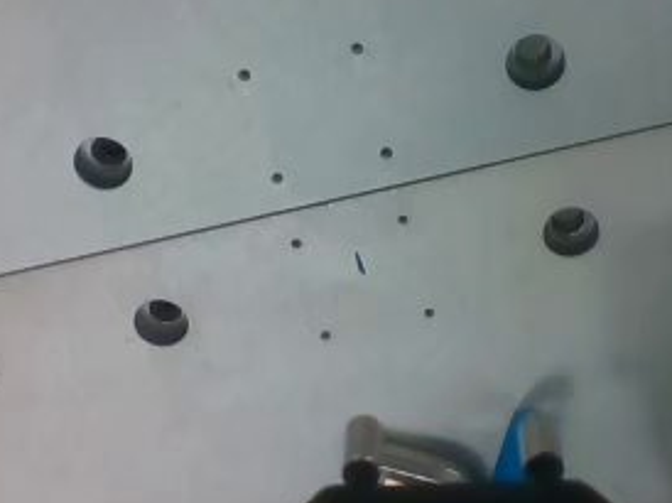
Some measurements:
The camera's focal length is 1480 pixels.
1. What's the range from the camera to the tabletop at (x=1, y=119)? I need it in millimetres. No need to be exact.
471
2. please estimate depth for pixel (x=565, y=401)
I need it in millimetres. No need to be exact.
515
3. From the camera, how far is pixel (x=190, y=408)? I need it in millimetres. No need to be exact.
519
4. Any idea how far the tabletop at (x=1, y=119) is from pixel (x=57, y=349)? I need it in millimetres. No need to be exact.
84
5. Distance between pixel (x=374, y=234) and pixel (x=378, y=23) please
I need it in millimetres. No need to be exact.
72
6. Tell me the distance between pixel (x=28, y=94) and pixel (x=565, y=401). I need it in millimetres. No need to be exact.
207
